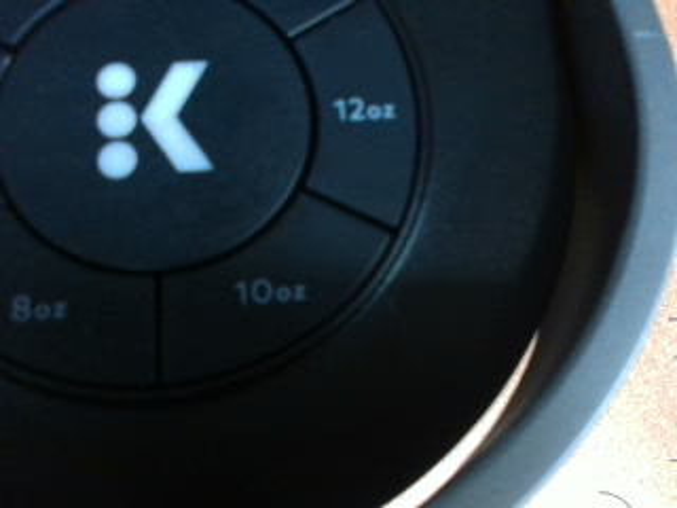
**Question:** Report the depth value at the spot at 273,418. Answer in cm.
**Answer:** 7.4

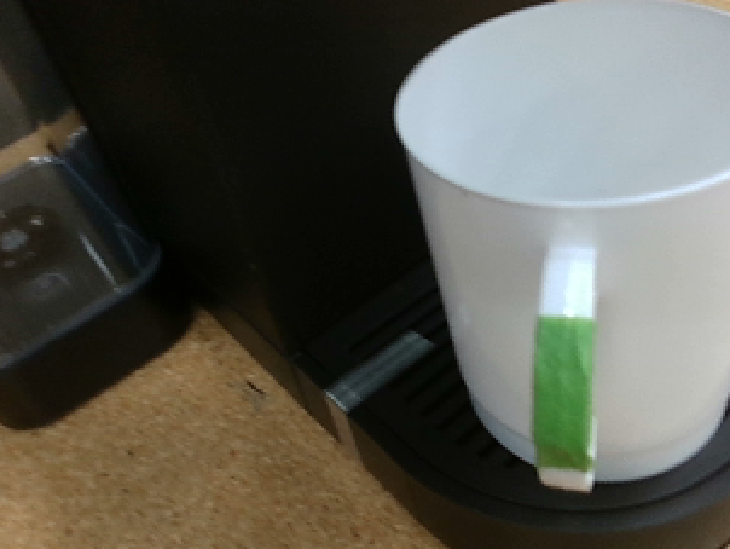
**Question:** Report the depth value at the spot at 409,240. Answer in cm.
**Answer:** 22.1

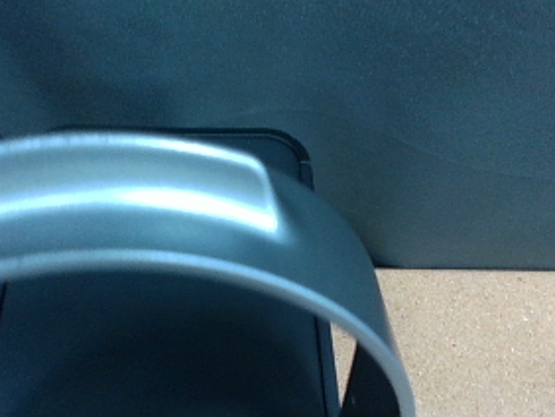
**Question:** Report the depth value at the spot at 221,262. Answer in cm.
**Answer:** 9.3

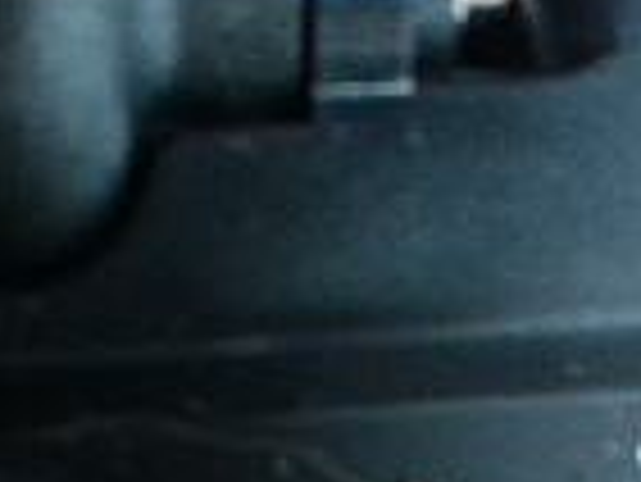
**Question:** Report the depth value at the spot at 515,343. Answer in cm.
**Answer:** 6.3

